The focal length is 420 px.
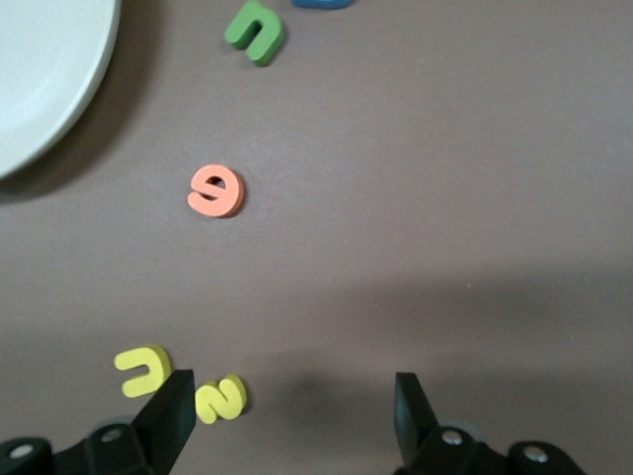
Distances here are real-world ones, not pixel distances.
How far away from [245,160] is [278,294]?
7.0 centimetres

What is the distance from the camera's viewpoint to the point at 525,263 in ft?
0.643

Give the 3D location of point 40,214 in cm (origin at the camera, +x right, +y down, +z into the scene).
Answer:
(-14.9, -1.2, 22.8)

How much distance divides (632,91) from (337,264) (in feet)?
0.525

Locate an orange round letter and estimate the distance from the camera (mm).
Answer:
(216, 190), 207 mm

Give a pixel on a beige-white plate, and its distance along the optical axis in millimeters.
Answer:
[30,61], 223 millimeters

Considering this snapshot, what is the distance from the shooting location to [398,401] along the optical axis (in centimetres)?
14.3

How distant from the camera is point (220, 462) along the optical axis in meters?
0.216

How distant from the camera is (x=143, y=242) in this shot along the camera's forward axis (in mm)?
220

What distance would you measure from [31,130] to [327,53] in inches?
6.19

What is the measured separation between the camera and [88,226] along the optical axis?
224 mm

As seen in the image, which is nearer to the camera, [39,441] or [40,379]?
[39,441]

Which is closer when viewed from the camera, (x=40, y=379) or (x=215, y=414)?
(x=215, y=414)

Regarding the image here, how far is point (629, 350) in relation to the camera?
0.190 metres

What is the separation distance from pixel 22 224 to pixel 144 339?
9.3 cm

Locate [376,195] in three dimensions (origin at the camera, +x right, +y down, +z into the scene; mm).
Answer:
(29, -21, 205)

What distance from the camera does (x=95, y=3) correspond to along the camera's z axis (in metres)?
0.202

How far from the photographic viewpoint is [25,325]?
23.0 centimetres

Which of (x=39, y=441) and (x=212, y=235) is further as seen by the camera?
(x=212, y=235)
